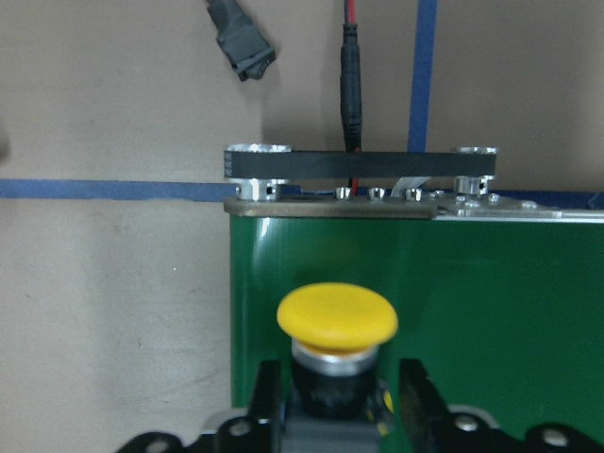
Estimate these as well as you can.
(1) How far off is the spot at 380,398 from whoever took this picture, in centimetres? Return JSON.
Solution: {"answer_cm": 15.6}
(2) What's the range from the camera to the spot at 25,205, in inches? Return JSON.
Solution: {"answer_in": 8.9}
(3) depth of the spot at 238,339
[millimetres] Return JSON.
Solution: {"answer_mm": 177}
